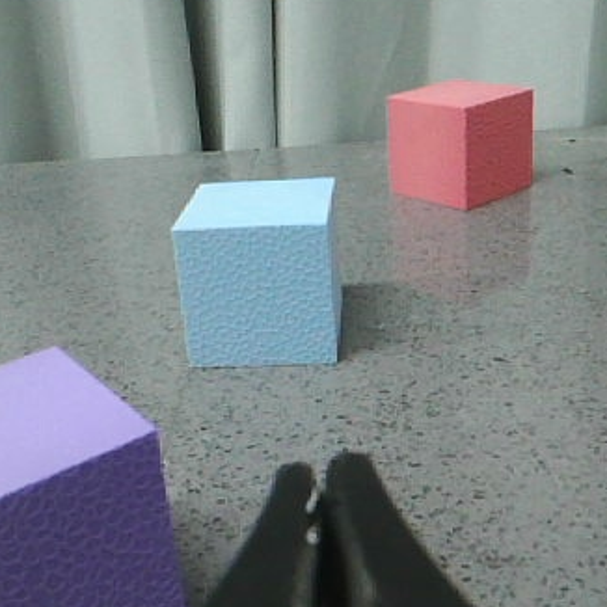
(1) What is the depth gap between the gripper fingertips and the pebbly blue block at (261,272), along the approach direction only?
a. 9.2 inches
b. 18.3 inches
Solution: a.
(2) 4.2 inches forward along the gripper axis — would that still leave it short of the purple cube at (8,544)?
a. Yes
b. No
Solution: b.
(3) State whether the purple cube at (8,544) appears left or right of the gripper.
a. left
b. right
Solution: a.
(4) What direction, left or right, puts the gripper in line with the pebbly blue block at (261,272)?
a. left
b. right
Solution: a.
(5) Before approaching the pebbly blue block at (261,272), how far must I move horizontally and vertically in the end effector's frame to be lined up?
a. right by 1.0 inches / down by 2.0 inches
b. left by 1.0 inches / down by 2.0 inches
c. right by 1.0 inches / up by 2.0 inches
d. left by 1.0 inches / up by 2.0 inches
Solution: b.
